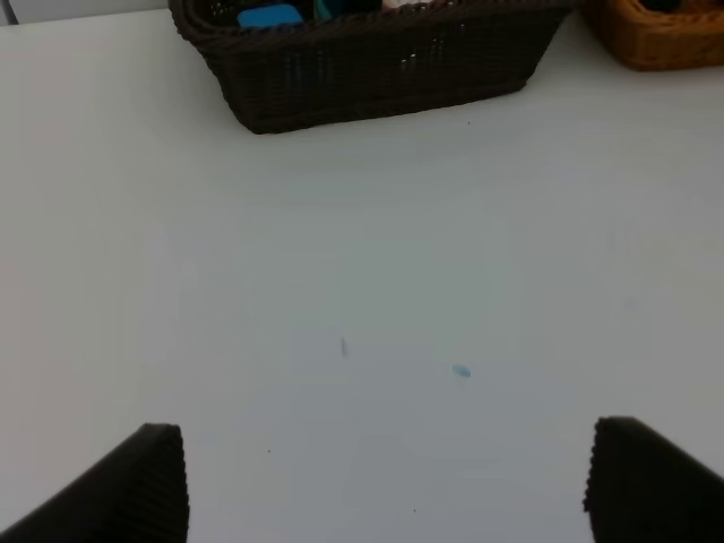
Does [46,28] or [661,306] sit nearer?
[661,306]

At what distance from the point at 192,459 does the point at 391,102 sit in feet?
1.502

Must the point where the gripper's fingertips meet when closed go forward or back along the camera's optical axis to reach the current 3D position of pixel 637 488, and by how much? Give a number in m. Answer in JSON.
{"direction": "back", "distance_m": 0.025}

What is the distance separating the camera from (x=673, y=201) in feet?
1.648

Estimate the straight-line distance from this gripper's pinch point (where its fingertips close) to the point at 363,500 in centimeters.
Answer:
24.7

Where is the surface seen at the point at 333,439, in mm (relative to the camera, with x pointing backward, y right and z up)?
(-377, -19, -90)

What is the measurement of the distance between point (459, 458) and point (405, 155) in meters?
0.250

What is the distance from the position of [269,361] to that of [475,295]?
0.138 metres

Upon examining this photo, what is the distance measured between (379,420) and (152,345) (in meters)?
0.145

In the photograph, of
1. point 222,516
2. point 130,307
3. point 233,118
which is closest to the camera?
point 222,516

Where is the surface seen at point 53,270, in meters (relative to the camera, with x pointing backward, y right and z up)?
(-0.450, -0.204, 0.003)

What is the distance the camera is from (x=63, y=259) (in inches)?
17.96

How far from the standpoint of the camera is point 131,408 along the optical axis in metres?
0.387

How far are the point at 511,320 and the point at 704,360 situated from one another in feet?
0.374

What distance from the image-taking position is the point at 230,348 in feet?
1.358

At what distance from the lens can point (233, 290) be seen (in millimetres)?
443

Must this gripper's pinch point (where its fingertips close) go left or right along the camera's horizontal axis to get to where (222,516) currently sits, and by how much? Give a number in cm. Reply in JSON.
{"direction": "left", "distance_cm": 7.7}

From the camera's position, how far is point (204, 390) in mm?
395

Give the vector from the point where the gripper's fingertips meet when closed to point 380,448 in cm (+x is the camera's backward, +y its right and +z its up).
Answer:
(-25.0, 0.3, -6.4)

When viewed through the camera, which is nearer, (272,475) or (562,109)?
(272,475)

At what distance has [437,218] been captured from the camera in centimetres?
48.7

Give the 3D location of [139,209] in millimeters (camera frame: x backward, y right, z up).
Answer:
(-487, -161, 47)

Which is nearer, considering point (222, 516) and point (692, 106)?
point (222, 516)

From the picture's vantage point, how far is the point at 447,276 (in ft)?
1.487

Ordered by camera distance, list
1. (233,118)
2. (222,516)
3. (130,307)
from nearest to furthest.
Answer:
1. (222,516)
2. (130,307)
3. (233,118)

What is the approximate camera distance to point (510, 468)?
36.8 cm
